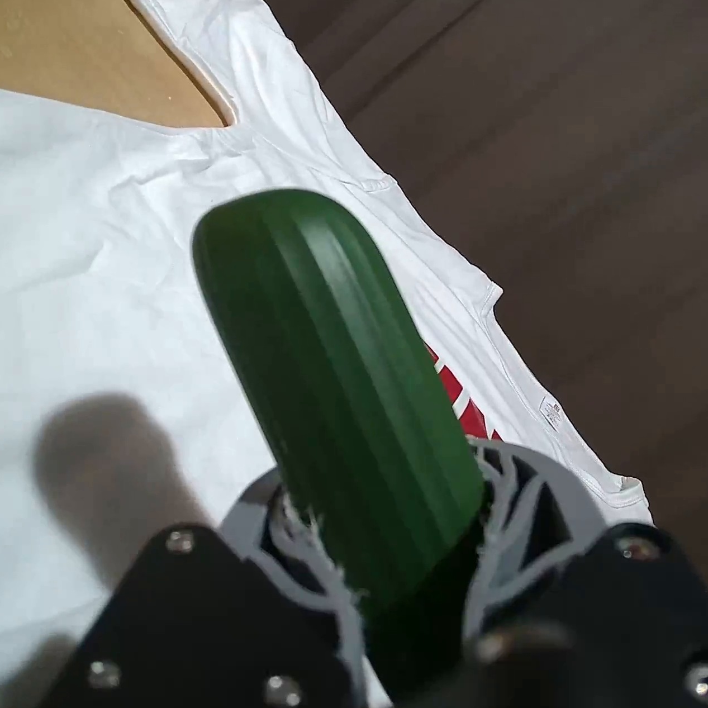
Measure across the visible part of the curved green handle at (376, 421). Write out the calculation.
Actual size ≈ 3.0 cm
Edges: (278, 465), (445, 392)
Apparent size = sqrt((445 - 278)^2 + (465 - 392)^2) = 182 px
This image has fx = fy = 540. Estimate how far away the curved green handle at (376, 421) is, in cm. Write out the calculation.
Distance = focal length * actual size / apparent size = 540 * 3.0 / 182 = 8.9 cm
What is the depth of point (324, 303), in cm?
8.4
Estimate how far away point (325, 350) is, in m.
0.08
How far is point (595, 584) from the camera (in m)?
0.07
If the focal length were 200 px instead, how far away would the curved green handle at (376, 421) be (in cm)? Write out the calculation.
Distance = focal length * actual size / apparent size = 200 * 3.0 / 182 = 3.3 cm
